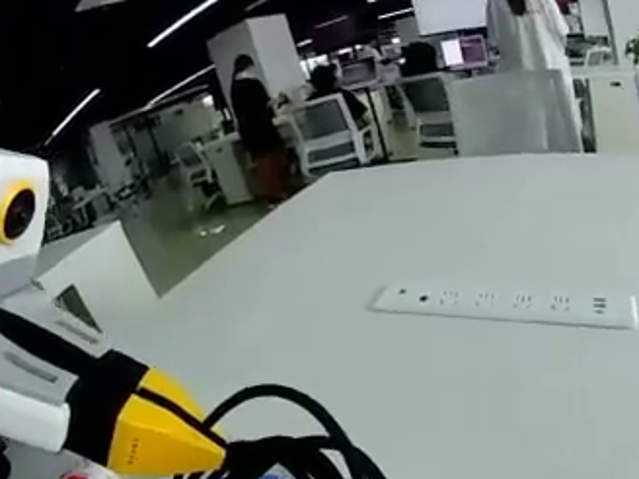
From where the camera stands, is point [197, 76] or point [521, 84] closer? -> Point [521, 84]
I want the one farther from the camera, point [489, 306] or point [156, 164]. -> Point [156, 164]
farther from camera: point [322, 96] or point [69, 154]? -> Point [69, 154]
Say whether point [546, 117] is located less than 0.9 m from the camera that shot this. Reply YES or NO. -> NO
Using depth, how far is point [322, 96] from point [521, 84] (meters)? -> 1.9 m
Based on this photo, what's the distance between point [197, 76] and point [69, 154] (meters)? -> 2.1 m
